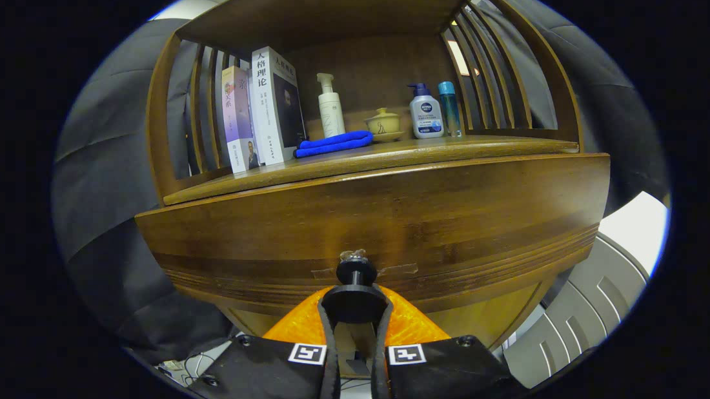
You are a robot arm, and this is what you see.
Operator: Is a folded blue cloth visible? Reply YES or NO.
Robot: YES
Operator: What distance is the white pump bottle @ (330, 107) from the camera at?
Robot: 388 millimeters
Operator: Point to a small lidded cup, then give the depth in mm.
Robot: (383, 124), 395 millimeters
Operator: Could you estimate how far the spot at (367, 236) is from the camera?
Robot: 141 millimeters
